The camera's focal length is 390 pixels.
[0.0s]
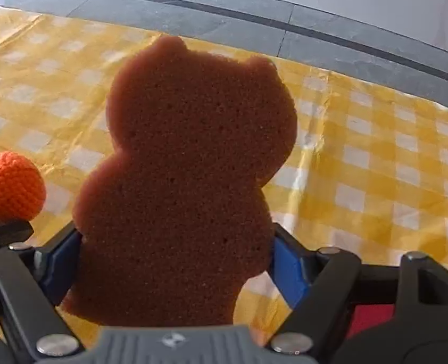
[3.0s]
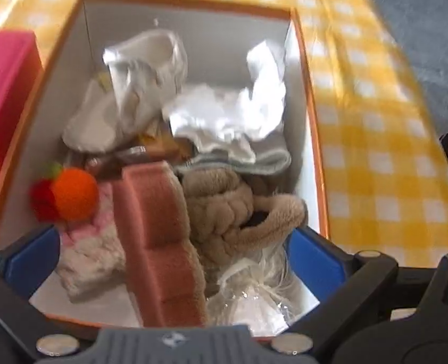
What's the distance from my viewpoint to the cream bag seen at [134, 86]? 286mm
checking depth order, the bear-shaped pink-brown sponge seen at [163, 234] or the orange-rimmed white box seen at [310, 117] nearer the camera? the bear-shaped pink-brown sponge
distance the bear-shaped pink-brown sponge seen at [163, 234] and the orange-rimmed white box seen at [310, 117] 136mm
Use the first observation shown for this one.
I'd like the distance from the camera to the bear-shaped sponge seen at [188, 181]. 118mm
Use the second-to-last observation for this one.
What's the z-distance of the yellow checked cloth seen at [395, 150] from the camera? 419mm
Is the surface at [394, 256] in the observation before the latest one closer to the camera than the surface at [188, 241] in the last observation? no
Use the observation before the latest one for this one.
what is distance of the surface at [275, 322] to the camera 284mm
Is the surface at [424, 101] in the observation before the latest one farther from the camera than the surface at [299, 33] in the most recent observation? yes
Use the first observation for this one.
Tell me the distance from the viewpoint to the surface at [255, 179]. 120mm
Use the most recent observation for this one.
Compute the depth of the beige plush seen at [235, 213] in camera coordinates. 269mm
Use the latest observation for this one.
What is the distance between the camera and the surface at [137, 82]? 288mm
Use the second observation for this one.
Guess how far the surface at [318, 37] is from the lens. 494mm
